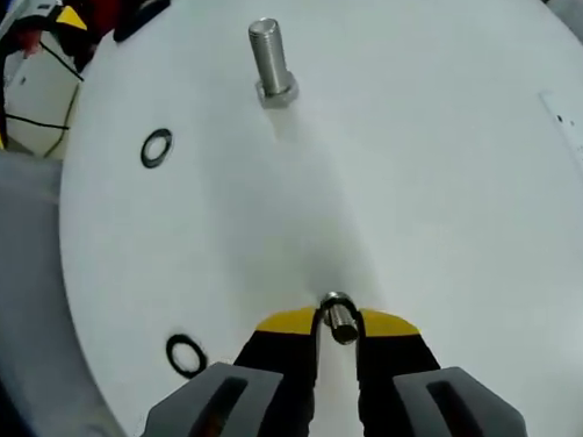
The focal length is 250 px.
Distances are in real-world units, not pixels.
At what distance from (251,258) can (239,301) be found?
2.9 centimetres

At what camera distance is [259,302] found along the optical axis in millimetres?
146

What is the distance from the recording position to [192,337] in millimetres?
146

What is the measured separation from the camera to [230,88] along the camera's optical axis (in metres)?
0.18

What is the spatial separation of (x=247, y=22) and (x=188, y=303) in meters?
0.27

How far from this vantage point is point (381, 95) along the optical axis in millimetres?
165

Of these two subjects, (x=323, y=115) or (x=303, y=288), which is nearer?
(x=303, y=288)

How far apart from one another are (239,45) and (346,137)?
149 mm

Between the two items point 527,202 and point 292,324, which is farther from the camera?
point 527,202

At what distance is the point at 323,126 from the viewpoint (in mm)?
165

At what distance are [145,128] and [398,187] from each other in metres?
0.22

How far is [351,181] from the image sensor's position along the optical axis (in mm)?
154

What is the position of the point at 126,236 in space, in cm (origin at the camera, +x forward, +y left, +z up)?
(16.8, 13.6, -1.6)

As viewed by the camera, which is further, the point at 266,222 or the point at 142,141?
the point at 142,141

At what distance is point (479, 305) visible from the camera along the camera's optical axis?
4.95 inches

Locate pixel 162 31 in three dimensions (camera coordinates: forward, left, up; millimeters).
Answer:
(227, 188, 242)

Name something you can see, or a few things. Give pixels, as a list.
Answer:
- small upright bolt (340, 322)

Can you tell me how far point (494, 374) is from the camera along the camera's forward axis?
11.0cm
